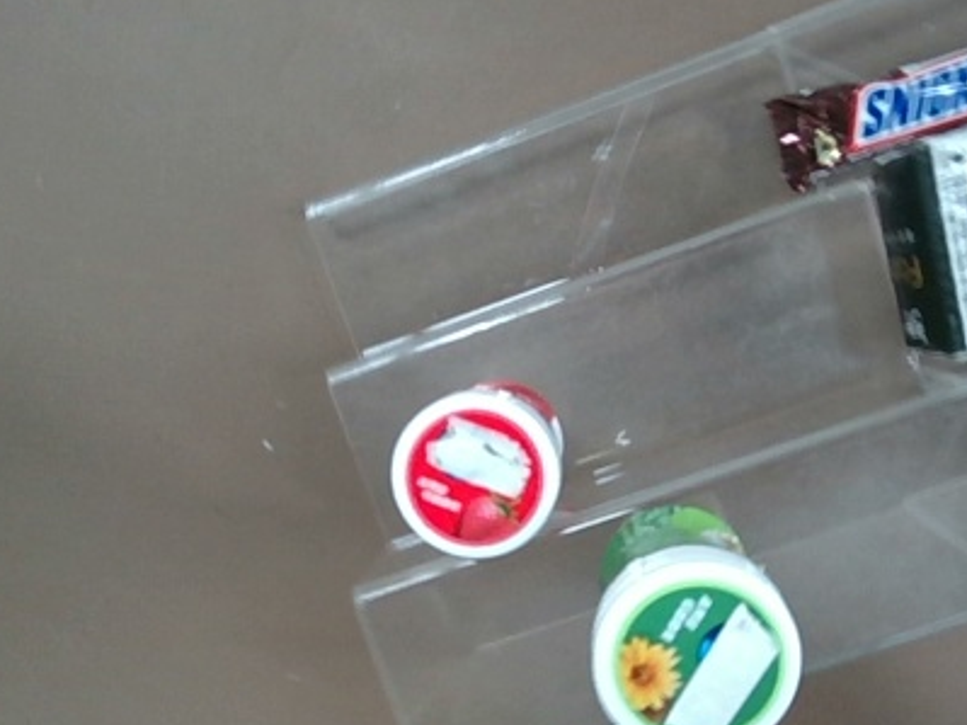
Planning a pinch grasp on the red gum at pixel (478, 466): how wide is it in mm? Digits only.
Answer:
55
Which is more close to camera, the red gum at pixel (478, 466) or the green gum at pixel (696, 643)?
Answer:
green gum
